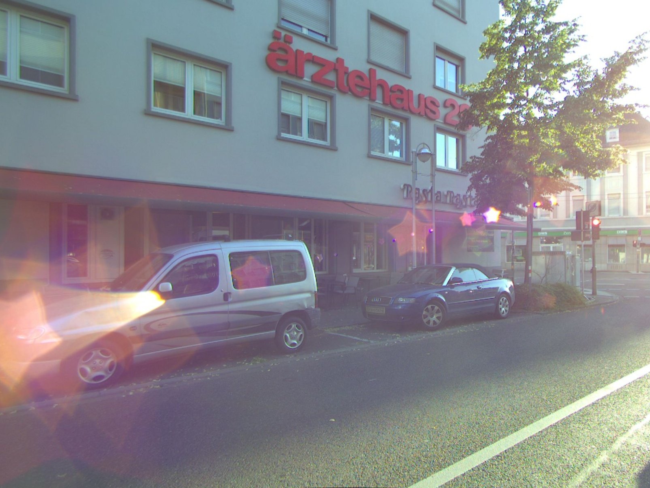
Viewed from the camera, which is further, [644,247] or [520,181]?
[644,247]

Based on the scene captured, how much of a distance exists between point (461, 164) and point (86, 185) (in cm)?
1093

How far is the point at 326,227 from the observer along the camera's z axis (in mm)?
12543

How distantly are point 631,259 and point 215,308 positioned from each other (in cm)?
4168

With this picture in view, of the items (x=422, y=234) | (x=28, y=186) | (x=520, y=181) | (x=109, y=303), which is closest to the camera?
(x=109, y=303)

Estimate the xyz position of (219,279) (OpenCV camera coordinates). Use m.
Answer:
(-1.48, 0.48, 5.75)

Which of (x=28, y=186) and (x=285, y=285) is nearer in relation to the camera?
(x=285, y=285)

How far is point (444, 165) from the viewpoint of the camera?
52.3 ft

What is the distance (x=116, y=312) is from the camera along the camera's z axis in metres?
4.94

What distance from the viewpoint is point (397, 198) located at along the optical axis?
14.1 meters

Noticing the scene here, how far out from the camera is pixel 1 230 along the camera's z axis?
810cm

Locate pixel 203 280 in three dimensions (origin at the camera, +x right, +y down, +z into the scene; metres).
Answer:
(-1.76, 0.51, 5.96)

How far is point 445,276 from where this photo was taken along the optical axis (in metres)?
8.78

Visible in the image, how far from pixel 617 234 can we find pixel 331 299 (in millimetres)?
35672

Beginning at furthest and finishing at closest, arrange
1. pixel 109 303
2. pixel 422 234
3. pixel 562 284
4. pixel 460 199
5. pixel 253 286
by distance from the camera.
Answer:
pixel 422 234, pixel 460 199, pixel 562 284, pixel 253 286, pixel 109 303

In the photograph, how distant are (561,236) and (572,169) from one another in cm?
3109

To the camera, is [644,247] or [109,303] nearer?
[109,303]

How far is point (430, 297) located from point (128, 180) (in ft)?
23.2

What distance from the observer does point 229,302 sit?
579 cm

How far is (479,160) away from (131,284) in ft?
37.6

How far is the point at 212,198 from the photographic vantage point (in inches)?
345

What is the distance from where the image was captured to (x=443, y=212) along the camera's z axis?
14.6 meters

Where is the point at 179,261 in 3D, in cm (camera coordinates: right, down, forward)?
(-192, 22, 547)
